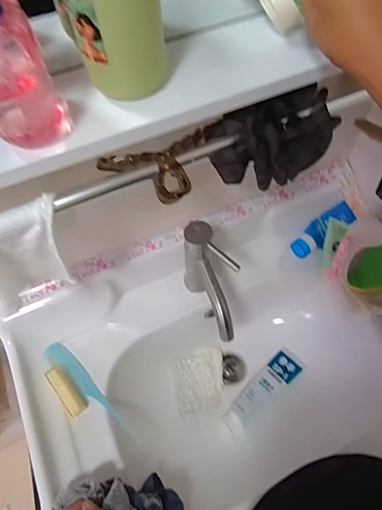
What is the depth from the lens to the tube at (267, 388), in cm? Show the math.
Opposite edges: (295, 356), (227, 427)
Actual size parallel to the image plane ≈ 18.7 cm
Apparent size = √((295 - 227)² + (427 - 356)²) = 98 px
Focal length ≈ 370 px
Distance = focal length · actual size / apparent size = 370 · 18.7 / 98 = 70.6 cm
